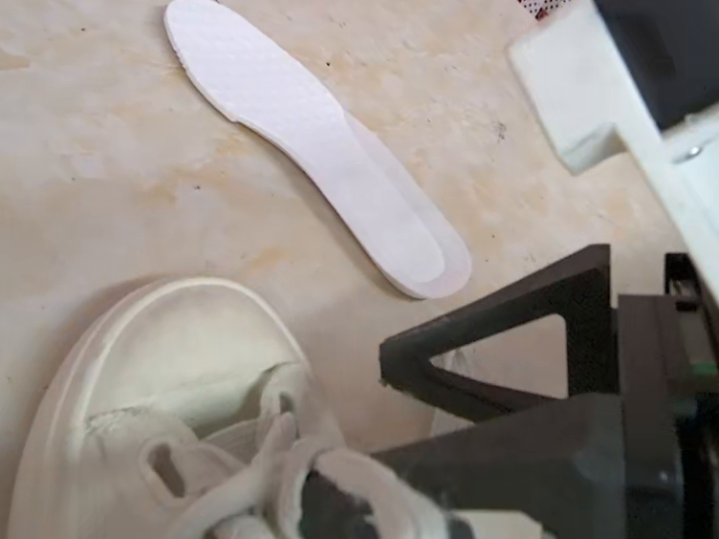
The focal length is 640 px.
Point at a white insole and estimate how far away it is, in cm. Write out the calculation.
Location: (250, 78)
Edges: (174, 1), (461, 286)
Size in the image = √((461 − 174)² + (286 − 1)²) = 404 px
True size ≈ 23.9 cm
Depth = focal length × true size / size in the image = 640 × 23.9 / 404 = 37.9 cm
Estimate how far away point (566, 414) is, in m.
0.128
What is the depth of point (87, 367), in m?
0.199
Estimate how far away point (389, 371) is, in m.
0.211
